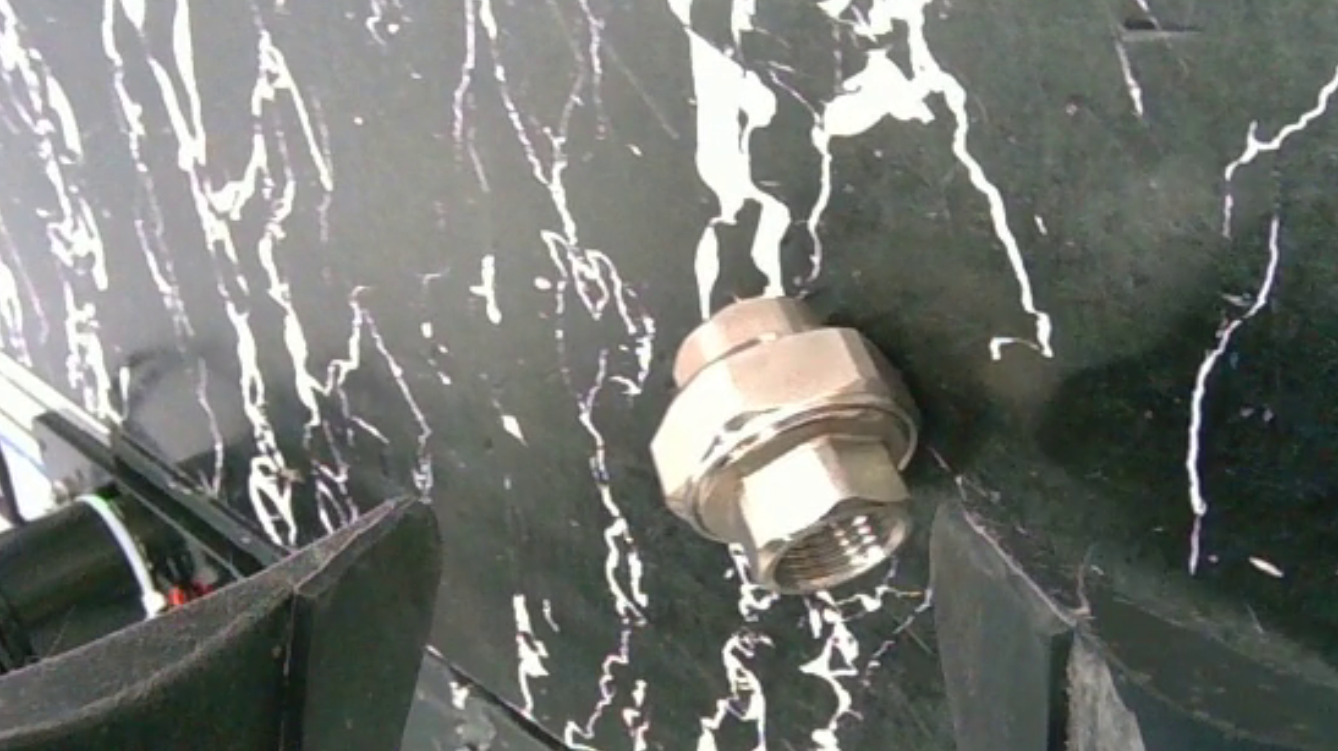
Estimate the camera's range to the fitting. Measure in m. 0.158 m
With the gripper opened to 0.02 m, will the fitting fit between the fingers? (Y/N) N
